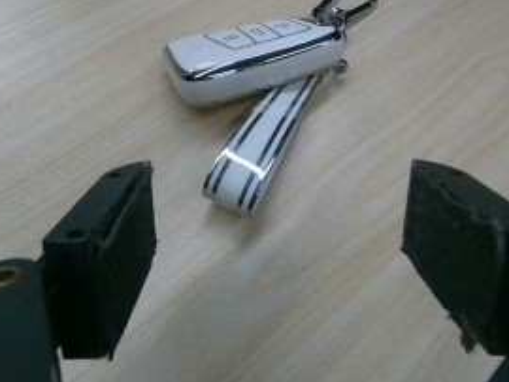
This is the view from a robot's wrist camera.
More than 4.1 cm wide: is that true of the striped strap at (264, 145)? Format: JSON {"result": false}
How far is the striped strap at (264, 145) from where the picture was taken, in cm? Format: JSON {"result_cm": 13.6}
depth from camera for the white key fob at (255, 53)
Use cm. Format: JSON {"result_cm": 14.9}
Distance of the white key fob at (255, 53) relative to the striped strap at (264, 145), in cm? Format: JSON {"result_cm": 3.6}
